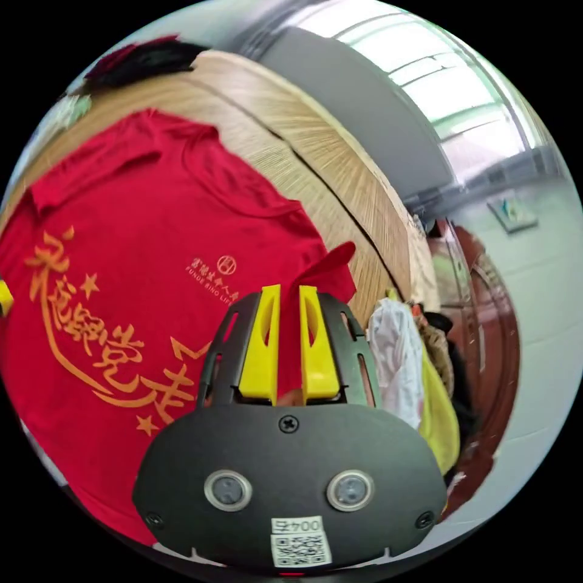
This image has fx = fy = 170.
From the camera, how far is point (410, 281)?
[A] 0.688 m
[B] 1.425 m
[A]
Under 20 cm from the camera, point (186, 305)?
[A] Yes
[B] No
[A]
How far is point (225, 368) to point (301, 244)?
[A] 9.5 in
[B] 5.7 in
[A]
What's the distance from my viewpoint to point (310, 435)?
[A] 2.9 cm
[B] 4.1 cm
[B]
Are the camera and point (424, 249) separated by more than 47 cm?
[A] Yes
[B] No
[A]
